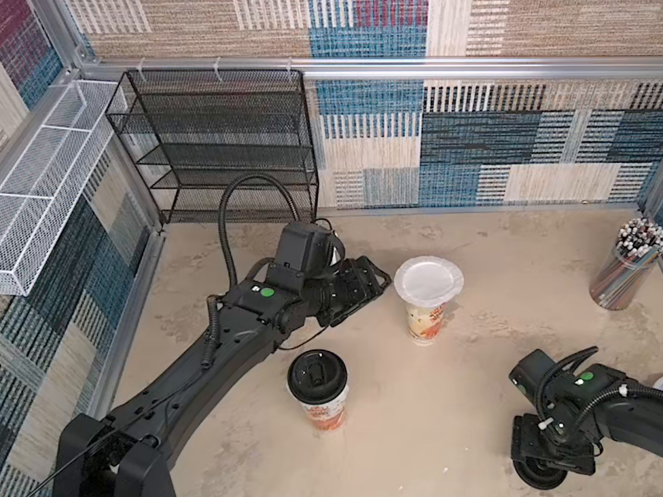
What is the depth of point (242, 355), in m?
0.54
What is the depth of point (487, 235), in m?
1.19
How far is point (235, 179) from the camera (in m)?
0.71
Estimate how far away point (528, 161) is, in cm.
118.5
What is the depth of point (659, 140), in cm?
113.1
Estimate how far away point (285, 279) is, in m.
0.64
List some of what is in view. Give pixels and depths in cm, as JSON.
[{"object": "black wire shelf rack", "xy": [196, 134], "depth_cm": 110.3}]
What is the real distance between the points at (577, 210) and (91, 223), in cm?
107.8
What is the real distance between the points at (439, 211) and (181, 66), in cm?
64.1
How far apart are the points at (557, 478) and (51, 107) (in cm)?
103.4
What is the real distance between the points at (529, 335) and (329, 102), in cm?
61.6
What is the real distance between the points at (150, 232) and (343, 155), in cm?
52.1
